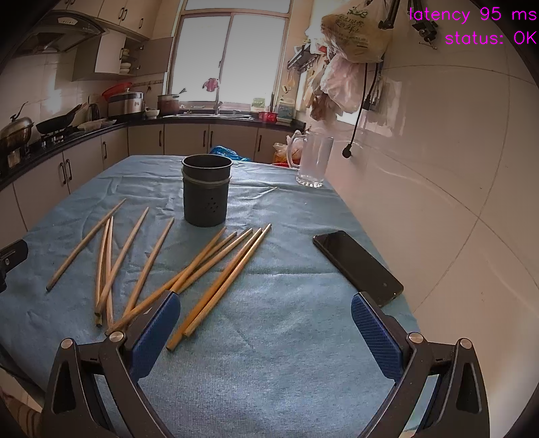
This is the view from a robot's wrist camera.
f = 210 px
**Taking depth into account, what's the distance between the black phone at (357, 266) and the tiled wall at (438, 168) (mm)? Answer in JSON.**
{"answer_mm": 304}

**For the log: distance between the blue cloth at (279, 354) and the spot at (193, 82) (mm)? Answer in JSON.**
{"answer_mm": 2327}

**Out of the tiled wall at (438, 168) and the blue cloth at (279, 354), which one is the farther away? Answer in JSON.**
{"answer": "tiled wall"}

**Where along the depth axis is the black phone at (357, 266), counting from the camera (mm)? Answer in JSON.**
{"answer_mm": 291}

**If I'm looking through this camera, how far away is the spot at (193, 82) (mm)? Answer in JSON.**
{"answer_mm": 1621}

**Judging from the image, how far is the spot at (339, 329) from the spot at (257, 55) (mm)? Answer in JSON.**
{"answer_mm": 2295}

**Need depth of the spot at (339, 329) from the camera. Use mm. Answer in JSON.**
{"answer_mm": 205}

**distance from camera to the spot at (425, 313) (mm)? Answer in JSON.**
{"answer_mm": 321}

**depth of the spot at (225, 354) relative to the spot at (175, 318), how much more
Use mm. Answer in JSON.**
{"answer_mm": 64}

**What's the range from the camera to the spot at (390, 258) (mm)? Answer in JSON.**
{"answer_mm": 477}

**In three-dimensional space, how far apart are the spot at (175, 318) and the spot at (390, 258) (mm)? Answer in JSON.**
{"answer_mm": 536}

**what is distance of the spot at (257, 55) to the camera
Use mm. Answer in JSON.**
{"answer_mm": 1500}

